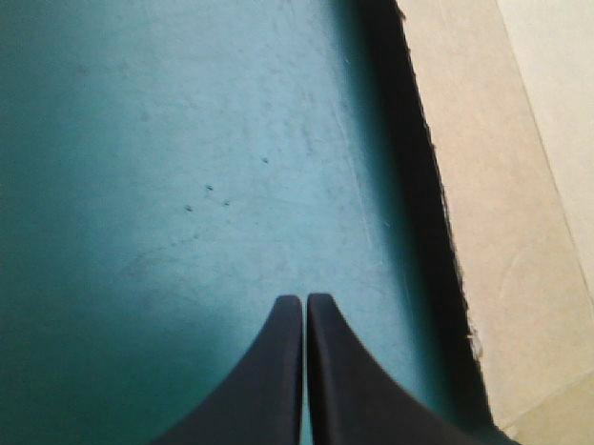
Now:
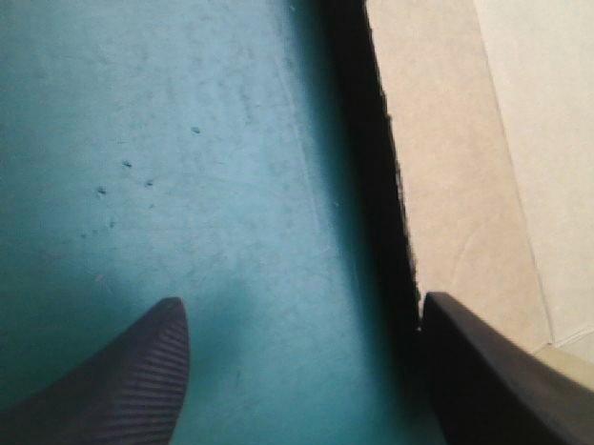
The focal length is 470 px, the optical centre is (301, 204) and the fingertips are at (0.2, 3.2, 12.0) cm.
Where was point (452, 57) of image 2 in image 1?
[492, 96]
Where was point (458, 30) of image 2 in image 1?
[497, 74]
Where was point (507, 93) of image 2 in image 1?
[550, 128]
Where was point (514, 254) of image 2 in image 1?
[564, 275]
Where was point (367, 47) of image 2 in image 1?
[411, 88]
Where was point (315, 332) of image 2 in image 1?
[369, 339]
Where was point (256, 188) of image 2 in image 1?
[315, 209]
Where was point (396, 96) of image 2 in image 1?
[439, 129]
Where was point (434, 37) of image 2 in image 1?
[474, 80]
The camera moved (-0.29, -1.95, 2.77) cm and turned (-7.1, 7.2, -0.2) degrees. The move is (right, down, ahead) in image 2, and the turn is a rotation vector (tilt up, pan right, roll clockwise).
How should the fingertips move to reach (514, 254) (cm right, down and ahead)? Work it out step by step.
In image 1: (564, 275)
Lens distortion: small
Corrected for the turn = (564, 275) rotated by (7.1, -7.2, 0.2) degrees = (489, 215)
Shift in y = 215 - 254 = -39 px
Pixels from centre = 215 - 204 = 11 px
Depth = (focal length * move down - pixels from centre * move ahead) / shift = (470 * (-1.95) - 11 * 2.77) / (-39) = (-916.5 - 30.47) / (-39) = -946.97 / (-39) = 24.3 cm
Right of the camera = (x - centre x) * depth / focal length = (514 - 301) * 24.3 / 470 = 11.0 cm
Down from the camera = (y - centre y) * depth / focal length = (254 - 204) * 24.3 / 470 = 2.6 cm
Offset = (right, down, depth) - fingertips = (11.0, 2.6, 24.3) - (0.2, 3.2, 12.0) = (10.8, -0.6, 12.3) cm
Between the fingers? no
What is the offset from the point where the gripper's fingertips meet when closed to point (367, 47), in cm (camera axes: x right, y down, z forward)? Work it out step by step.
In image 1: (411, 88)
Lens distortion: small
Corrected for the turn = (411, 88) rotated by (7.1, -7.2, 0.2) degrees = (354, 27)
Shift in y = 27 - 47 = -20 px
Pixels from centre = 27 - 204 = -177 px
Depth = (focal length * move down - pixels from centre * move ahead) / shift = (470 * (-1.95) - (-177) * 2.77) / (-20) = (-916.5 - (-490.29)) / (-20) = -426.21 / (-20) = 21.3 cm
Right of the camera = (x - centre x) * depth / focal length = (367 - 301) * 21.3 / 470 = 3.0 cm
Down from the camera = (y - centre y) * depth / focal length = (47 - 204) * 21.3 / 470 = -7.1 cm
Offset = (right, down, depth) - fingertips = (3.0, -7.1, 21.3) - (0.2, 3.2, 12.0) = (2.8, -10.3, 9.3) cm
Between the fingers? no
